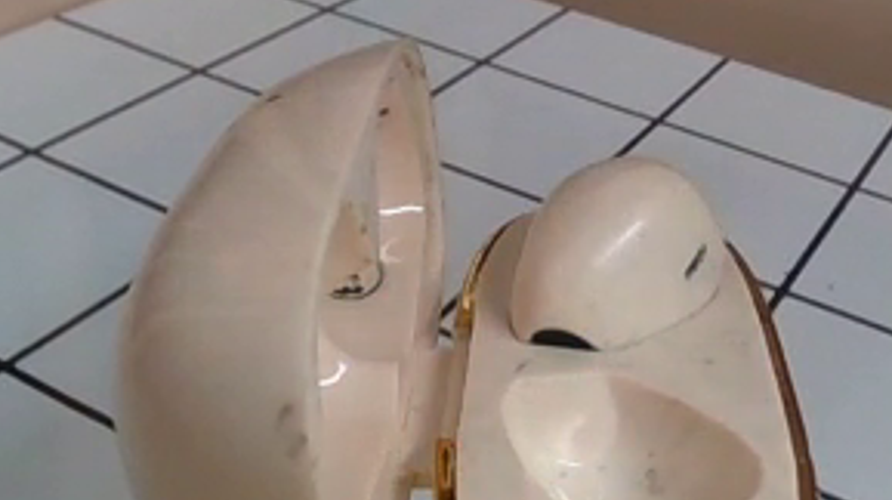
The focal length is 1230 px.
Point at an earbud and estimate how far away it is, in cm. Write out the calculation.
Pixel: (625, 254)
Edge pixels: (511, 306), (707, 208)
Apparent span = sqrt((707 - 511)**2 + (306 - 208)**2) = 219 px
Real span ~ 1.6 cm
Depth = focal length * real span / apparent span = 1230 * 1.6 / 219 = 9.0 cm
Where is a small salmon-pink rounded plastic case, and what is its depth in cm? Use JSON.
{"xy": [603, 436], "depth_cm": 7.8}
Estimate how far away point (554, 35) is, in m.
0.676
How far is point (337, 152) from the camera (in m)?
0.073
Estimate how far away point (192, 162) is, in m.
0.518
